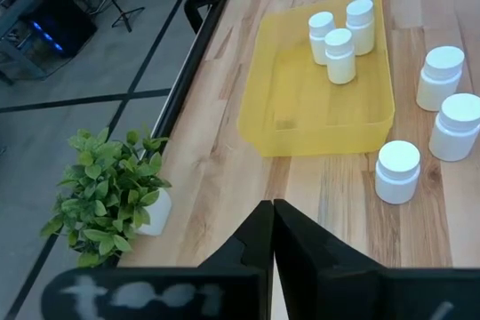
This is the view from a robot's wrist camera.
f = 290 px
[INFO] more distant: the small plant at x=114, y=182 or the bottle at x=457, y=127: the small plant
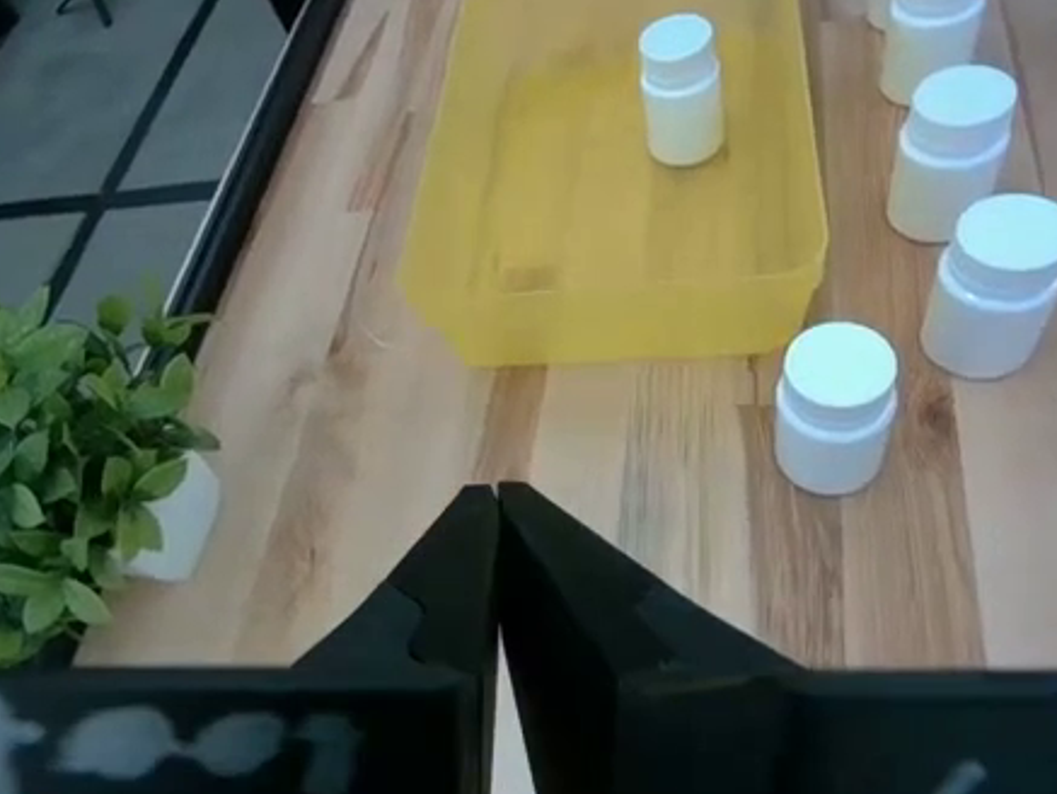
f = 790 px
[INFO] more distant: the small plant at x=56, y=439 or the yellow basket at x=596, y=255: the yellow basket
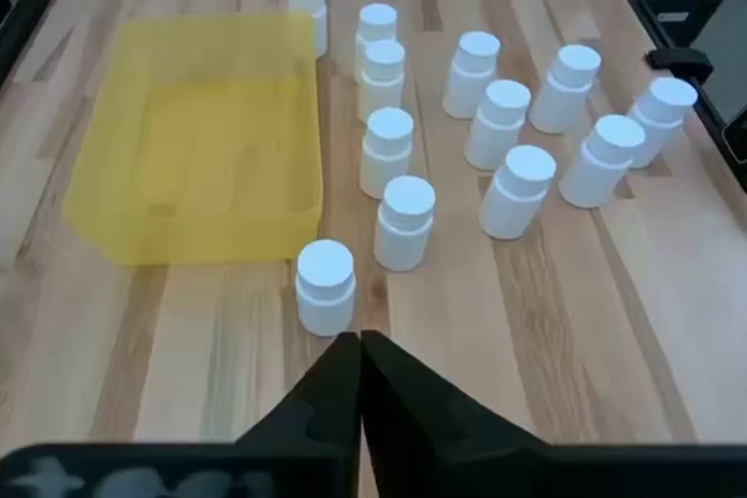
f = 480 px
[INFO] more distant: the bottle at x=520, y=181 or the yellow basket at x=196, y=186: the yellow basket
